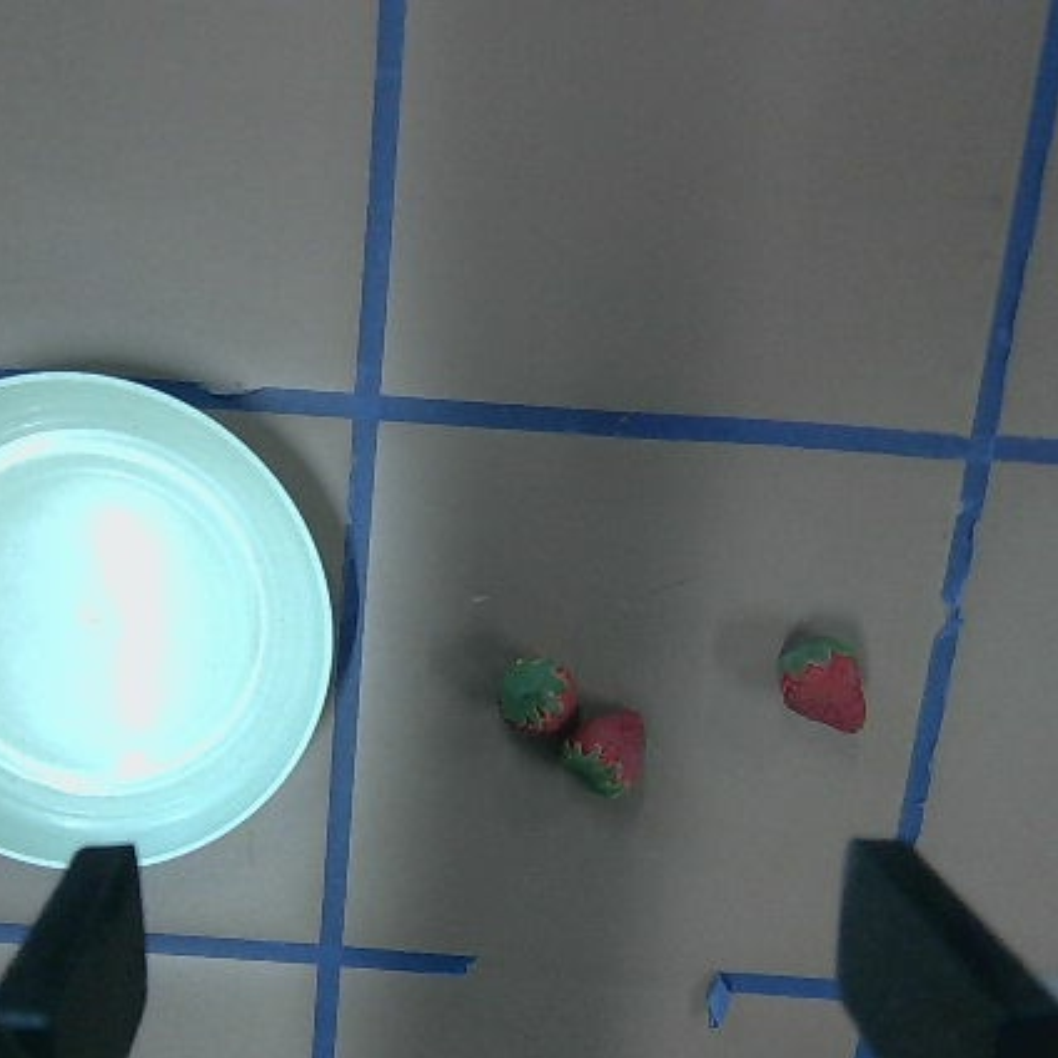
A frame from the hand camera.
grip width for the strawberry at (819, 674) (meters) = 0.029
